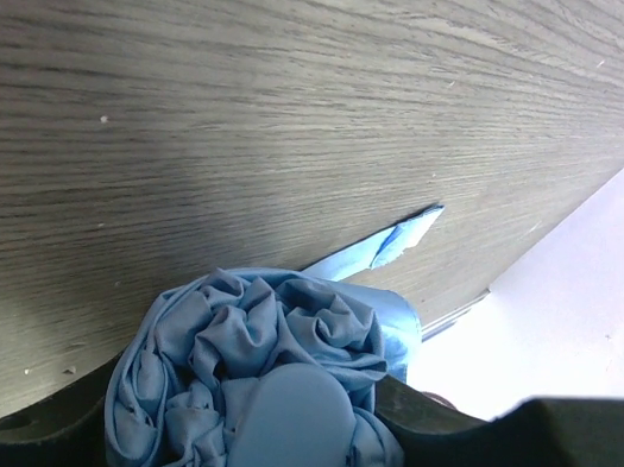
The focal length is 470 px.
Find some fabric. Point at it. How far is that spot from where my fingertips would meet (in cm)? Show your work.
Where the fingertips would meet: at (236, 330), depth ≈ 14.9 cm
Fabric: at (215, 333), depth ≈ 8.5 cm
Ahead = object depth − fingertip depth = 8.5 − 14.9 = -6.4 cm
Right of the fingertips ≈ -0.2 cm
Down from the fingertips ≈ -0.7 cm
Distance = √(ahead² + right² + down²) = √((-6.4)² + (-0.2)² + (-0.7)²) = 6.4 cm
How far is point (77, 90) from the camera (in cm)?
7.1
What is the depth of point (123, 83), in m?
0.074
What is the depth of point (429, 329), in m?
0.587
